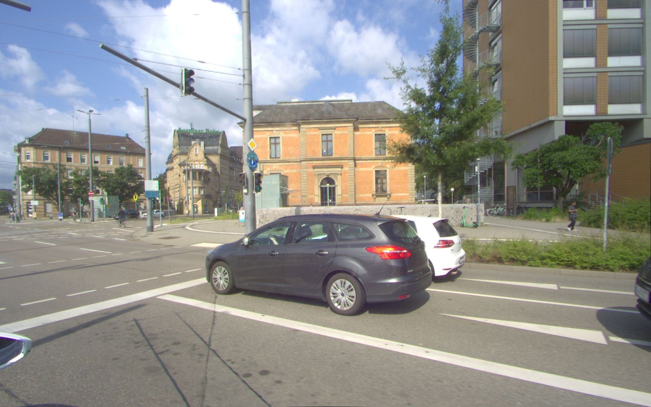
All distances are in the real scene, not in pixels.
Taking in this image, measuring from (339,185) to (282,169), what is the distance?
7050 mm

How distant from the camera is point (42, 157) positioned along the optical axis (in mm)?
73328

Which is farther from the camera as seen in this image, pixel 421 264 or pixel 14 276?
pixel 14 276

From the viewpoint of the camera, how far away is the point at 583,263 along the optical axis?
8.02 meters

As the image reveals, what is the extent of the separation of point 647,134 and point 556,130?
6.90 m

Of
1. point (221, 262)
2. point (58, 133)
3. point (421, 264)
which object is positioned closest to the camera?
point (421, 264)

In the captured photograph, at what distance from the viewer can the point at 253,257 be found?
582cm

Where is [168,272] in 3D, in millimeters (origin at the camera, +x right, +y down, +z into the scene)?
(-4157, 1583, 8798)

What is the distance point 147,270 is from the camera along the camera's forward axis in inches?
358

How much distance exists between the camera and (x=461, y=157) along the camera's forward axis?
30.6 feet

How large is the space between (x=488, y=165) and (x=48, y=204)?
289ft

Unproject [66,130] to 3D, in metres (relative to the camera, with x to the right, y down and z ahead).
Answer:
(-62.10, -18.32, 79.69)

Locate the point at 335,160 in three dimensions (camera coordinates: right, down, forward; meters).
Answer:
(1.10, -5.46, 38.13)

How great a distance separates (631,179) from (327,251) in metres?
28.6

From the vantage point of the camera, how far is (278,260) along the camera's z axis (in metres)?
5.54

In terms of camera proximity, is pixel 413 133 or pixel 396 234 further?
pixel 413 133

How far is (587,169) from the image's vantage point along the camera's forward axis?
2166cm

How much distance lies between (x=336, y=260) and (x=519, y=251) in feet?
20.6

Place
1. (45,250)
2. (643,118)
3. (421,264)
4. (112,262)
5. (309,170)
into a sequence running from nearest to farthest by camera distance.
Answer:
(421,264) → (112,262) → (45,250) → (643,118) → (309,170)

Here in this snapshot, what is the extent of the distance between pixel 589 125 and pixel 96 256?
33.9 meters

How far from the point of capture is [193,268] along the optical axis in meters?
9.35

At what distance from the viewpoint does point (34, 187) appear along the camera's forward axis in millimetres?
67162

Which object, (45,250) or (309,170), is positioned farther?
(309,170)
